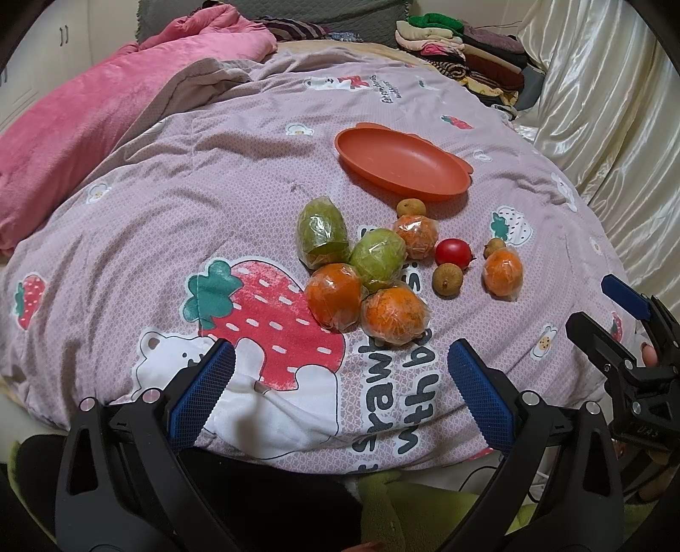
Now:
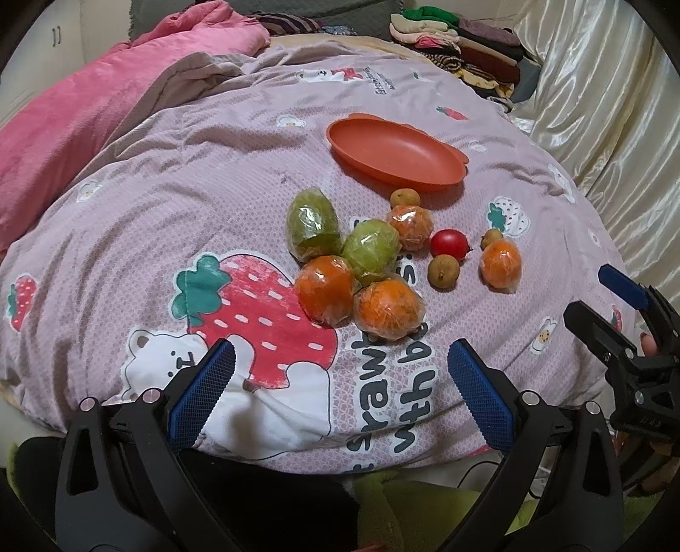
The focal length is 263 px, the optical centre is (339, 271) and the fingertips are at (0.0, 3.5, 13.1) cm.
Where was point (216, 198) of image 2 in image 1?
[227, 205]
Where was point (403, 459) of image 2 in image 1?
[407, 460]
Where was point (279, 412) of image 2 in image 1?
[288, 413]
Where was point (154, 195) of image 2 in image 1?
[166, 200]
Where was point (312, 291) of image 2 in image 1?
[322, 297]
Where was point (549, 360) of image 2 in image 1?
[549, 366]
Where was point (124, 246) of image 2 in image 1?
[136, 249]
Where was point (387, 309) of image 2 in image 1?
[393, 316]
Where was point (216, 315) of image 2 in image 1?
[228, 319]
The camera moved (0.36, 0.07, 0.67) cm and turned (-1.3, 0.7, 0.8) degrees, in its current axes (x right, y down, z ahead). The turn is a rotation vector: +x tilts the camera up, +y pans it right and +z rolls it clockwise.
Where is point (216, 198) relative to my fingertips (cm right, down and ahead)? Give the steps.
In image 1: (227, 205)
Lens distortion: too large to triangulate
Estimated depth ≈ 19.3 cm
Right of the camera ≈ -10.2 cm
Down from the camera ≈ -6.0 cm
From the fingertips = (right, down, depth) - fingertips = (-10.2, -6.0, 19.3) - (0.0, 3.5, 13.1) = (-10.2, -9.5, 6.2) cm
Is that point where the fingertips would close? no
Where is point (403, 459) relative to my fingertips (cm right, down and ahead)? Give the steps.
In image 1: (407, 460)
Lens distortion: too large to triangulate
Estimated depth ≈ 13.9 cm
Right of the camera ≈ 4.3 cm
Down from the camera ≈ 12.6 cm
From the fingertips = (right, down, depth) - fingertips = (4.3, 12.6, 13.9) - (0.0, 3.5, 13.1) = (4.3, 9.1, 0.8) cm
Is that point where the fingertips would close? no
